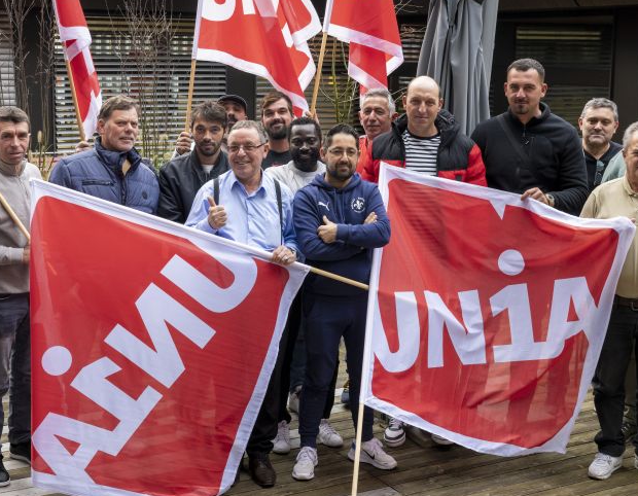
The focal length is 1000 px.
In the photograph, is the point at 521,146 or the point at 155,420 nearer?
the point at 155,420

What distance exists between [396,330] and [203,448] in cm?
121

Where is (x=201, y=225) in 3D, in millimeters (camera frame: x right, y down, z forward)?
(-633, -119, 5372)

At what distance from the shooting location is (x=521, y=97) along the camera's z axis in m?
5.86

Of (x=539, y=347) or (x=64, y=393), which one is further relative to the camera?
(x=539, y=347)

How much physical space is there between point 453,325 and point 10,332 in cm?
241

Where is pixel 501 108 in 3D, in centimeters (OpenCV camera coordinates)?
(262, -200, 1437)

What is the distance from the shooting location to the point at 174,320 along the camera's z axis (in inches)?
197

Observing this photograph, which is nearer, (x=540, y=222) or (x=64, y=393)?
(x=64, y=393)

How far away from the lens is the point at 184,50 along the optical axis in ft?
48.1

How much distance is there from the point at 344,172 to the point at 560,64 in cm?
897

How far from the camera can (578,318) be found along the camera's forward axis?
18.7 ft

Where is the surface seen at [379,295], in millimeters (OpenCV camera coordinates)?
(325, 258, 5422)

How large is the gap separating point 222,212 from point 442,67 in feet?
7.91

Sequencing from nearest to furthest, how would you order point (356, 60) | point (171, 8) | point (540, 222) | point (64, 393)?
point (64, 393)
point (540, 222)
point (356, 60)
point (171, 8)

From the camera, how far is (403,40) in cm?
1588

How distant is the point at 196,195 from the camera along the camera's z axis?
224 inches

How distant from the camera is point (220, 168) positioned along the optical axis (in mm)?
5871

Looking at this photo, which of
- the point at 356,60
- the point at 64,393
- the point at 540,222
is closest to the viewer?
the point at 64,393

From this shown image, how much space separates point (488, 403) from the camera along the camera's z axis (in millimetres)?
5663

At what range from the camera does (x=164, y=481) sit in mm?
5126

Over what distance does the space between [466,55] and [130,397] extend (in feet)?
11.3

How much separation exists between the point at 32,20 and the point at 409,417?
987 centimetres
